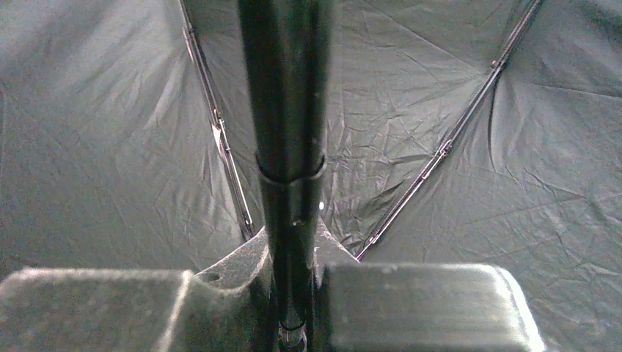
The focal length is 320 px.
What depth does the camera see the point at <551, 144> at in centimeters? Leave out the unit.
35
Quick one: the point at <391, 23> or the point at <238, 214>, which is farther out from the camera?
point at <391, 23>
How far is the point at <551, 144> located from the point at <512, 162> in centimeters? Leave out the unit.
5
